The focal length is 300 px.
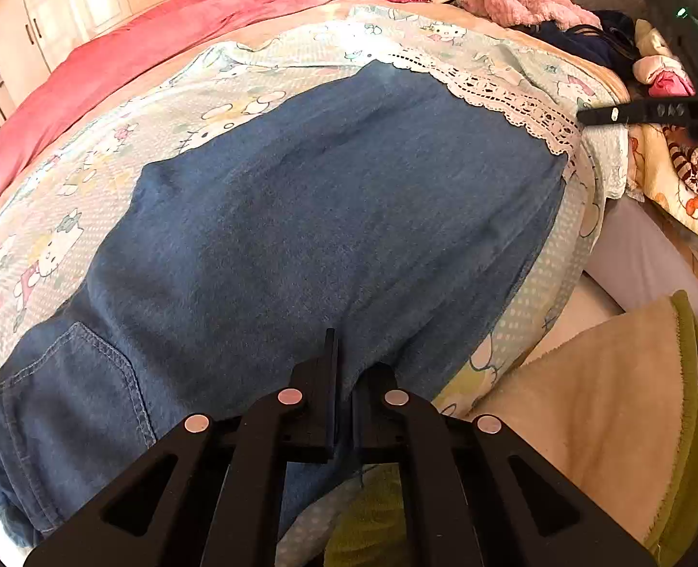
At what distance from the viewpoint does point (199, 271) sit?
0.13 metres

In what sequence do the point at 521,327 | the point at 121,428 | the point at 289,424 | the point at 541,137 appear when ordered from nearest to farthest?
the point at 289,424 < the point at 121,428 < the point at 521,327 < the point at 541,137

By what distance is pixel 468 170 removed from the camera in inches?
6.11

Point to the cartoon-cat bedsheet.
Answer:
(51, 230)

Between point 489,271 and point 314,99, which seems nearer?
point 489,271

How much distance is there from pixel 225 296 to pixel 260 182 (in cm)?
7.3

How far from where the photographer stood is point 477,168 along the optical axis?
155 mm

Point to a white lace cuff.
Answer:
(509, 96)

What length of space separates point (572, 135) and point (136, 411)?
1.117ft

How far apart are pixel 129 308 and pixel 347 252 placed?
0.11m

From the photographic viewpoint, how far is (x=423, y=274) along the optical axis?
129 millimetres

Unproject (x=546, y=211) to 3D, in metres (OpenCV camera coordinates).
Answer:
(0.120, -0.042, 0.147)

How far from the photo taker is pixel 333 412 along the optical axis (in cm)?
7.5

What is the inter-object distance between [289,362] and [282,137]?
14.6cm

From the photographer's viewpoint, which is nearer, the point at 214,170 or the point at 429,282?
the point at 429,282

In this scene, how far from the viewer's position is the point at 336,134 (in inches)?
7.06

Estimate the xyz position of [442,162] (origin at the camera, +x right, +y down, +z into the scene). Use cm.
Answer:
(5.6, -7.1, 16.0)

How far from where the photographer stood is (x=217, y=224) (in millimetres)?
144

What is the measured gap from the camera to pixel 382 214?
0.14m
